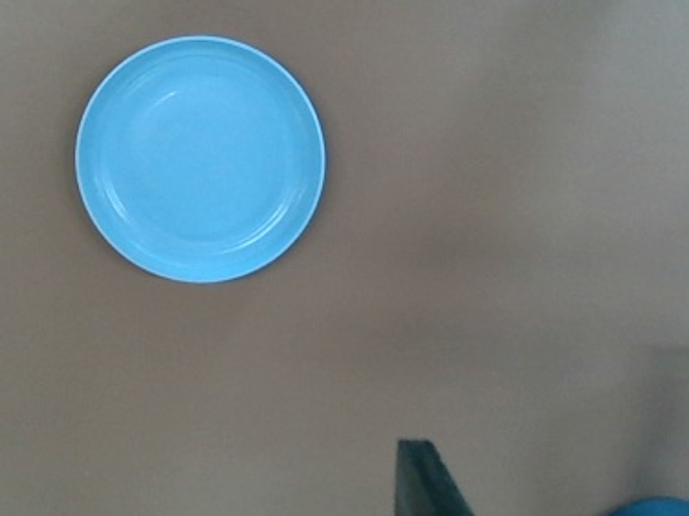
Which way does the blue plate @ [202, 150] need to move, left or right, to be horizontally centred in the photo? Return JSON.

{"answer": "right"}

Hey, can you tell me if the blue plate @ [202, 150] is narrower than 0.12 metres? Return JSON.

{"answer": false}

